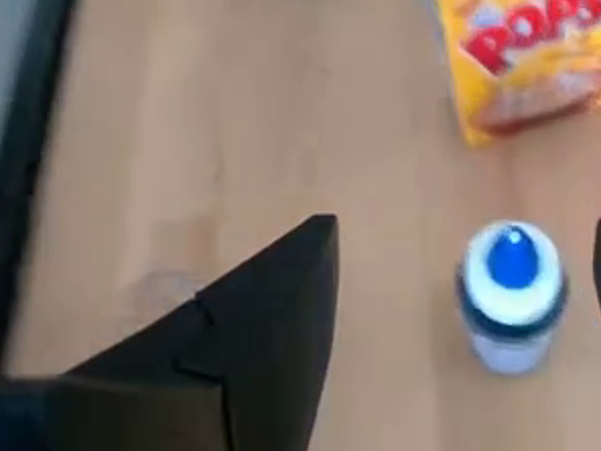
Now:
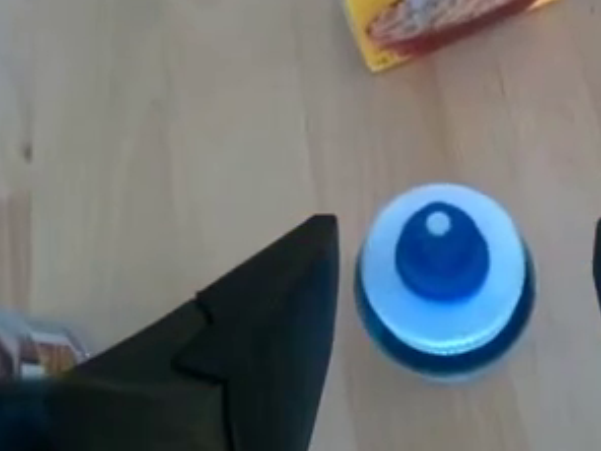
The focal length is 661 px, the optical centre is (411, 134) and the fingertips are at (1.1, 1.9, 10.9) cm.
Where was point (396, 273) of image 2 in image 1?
[486, 267]
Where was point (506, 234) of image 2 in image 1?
[552, 255]
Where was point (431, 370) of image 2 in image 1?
[496, 336]
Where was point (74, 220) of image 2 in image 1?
[249, 231]
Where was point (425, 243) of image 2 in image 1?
[506, 247]
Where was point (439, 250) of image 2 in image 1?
[513, 255]
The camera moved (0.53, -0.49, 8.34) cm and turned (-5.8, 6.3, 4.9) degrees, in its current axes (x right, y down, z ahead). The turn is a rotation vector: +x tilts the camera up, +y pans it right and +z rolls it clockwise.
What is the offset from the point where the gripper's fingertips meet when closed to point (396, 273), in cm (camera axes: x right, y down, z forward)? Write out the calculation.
Match in image 1: (486, 267)
Lens distortion: small
Without the rotation = (486, 267) rotated by (5.8, -6.3, -4.9) degrees = (420, 194)
Parallax in y = 194 - 273 = -79 px
Pixels from centre = 194 - 134 = 60 px
Depth = (focal length * move down - pixels from centre * move ahead) / parallax = (661 * (-0.49) - 60 * 8.34) / (-79) = (-323.89 - 500.4) / (-79) = -824.29 / (-79) = 10.4 cm
Right of the camera = (x - centre x) * depth / focal length = (396 - 411) * 10.4 / 661 = -0.2 cm
Down from the camera = (y - centre y) * depth / focal length = (273 - 134) * 10.4 / 661 = 2.2 cm
Offset = (right, down, depth) - fingertips = (-0.2, 2.2, 10.4) - (1.1, 1.9, 10.9) = (-1.3, 0.3, -0.5) cm
If I closed now, would that point be between the fingertips? yes
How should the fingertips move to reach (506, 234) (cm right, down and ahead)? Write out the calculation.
Match in image 1: (552, 255)
Lens distortion: small
Without the rotation = (552, 255) rotated by (5.8, -6.3, -4.9) degrees = (483, 176)
Parallax in y = 176 - 234 = -58 px
Pixels from centre = 176 - 134 = 42 px
Depth = (focal length * move down - pixels from centre * move ahead) / parallax = (661 * (-0.49) - 42 * 8.34) / (-58) = (-323.89 - 350.28) / (-58) = -674.17 / (-58) = 11.6 cm
Right of the camera = (x - centre x) * depth / focal length = (506 - 411) * 11.6 / 661 = 1.7 cm
Down from the camera = (y - centre y) * depth / focal length = (234 - 134) * 11.6 / 661 = 1.8 cm
Offset = (right, down, depth) - fingertips = (1.7, 1.8, 11.6) - (1.1, 1.9, 10.9) = (0.6, -0.1, 0.7) cm
If I closed now, would that point be between the fingertips? maybe
